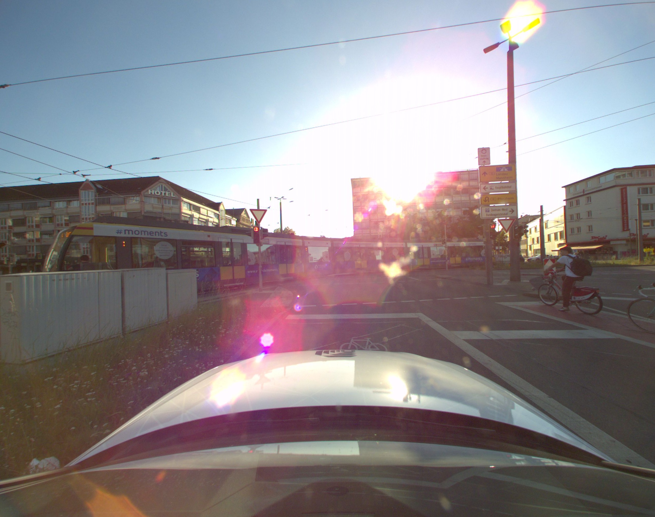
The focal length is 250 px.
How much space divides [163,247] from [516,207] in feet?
55.1

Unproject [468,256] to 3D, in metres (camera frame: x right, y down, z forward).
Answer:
(15.67, -0.05, 28.13)

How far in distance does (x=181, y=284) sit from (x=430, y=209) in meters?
55.2

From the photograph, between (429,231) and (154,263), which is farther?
(429,231)

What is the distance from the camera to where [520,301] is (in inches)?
316

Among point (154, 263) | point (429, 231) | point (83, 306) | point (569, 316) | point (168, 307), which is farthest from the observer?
point (429, 231)

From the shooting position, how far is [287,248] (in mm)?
16934

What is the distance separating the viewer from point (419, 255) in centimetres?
2635

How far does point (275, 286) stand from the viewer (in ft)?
46.9

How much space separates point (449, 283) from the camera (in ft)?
44.7

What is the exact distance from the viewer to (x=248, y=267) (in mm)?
13804

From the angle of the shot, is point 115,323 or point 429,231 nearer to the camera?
point 115,323

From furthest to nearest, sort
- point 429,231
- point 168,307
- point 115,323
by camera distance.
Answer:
point 429,231 > point 168,307 > point 115,323

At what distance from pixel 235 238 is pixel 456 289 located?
37.3 feet

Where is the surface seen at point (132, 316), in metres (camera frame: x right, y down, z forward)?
(-3.48, 1.02, 4.27)

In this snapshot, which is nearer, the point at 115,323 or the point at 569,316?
the point at 115,323

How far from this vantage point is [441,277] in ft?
55.2

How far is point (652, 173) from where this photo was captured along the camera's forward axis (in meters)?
42.6

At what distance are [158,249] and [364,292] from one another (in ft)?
28.6

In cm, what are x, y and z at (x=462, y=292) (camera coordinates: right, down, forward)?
(545, 147, 1023)

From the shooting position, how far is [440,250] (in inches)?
1068

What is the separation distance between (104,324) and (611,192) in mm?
67956

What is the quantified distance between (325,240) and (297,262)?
375 centimetres
